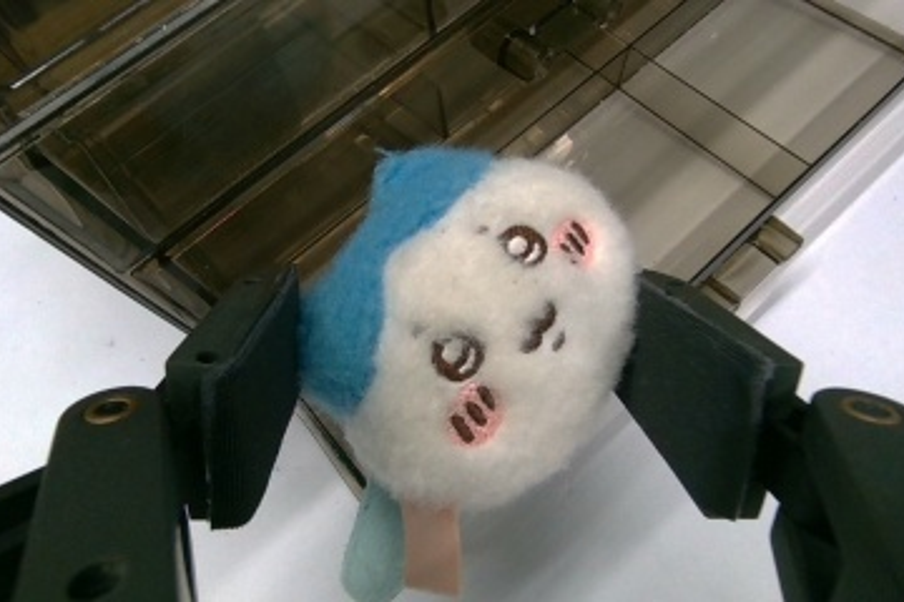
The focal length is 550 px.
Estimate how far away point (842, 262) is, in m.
0.157
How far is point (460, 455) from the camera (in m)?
0.077
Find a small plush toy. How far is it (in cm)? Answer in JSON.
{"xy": [470, 299], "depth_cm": 7.5}
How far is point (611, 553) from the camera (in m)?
0.136
